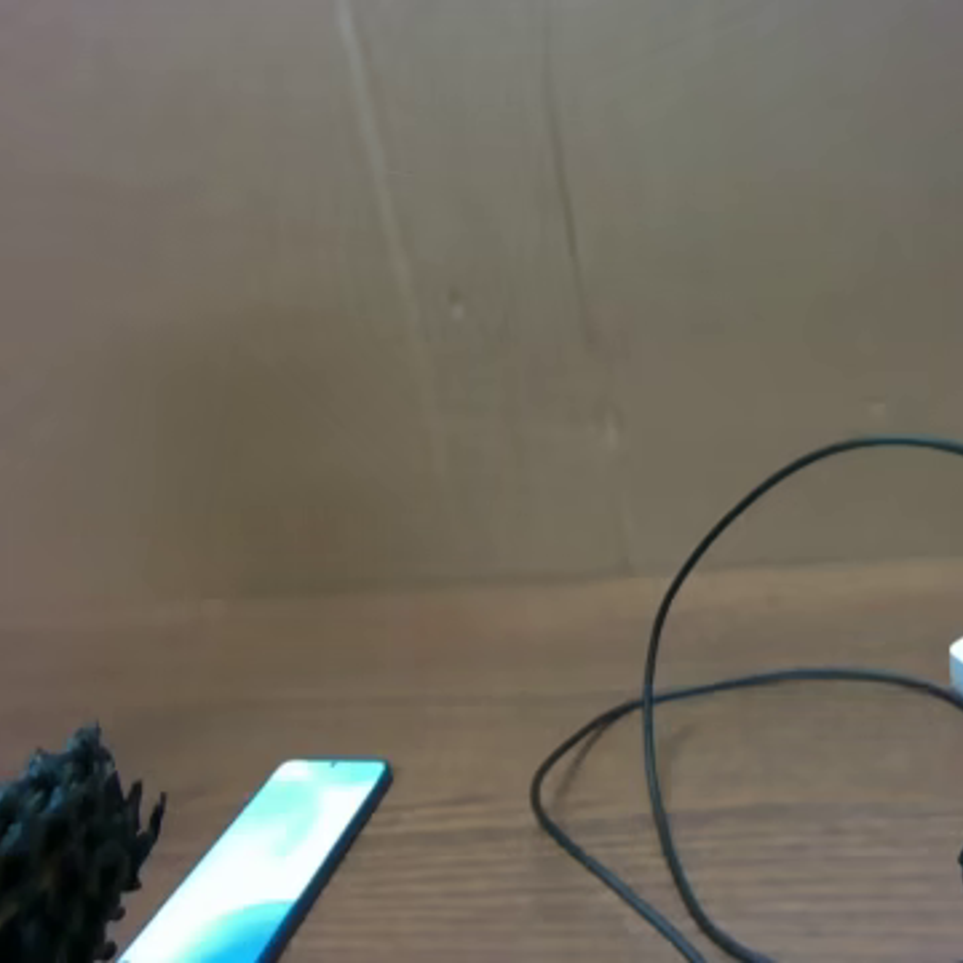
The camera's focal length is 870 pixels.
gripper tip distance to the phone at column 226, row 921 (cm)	38.9
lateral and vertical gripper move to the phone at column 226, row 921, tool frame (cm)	left 16.6; down 28.4
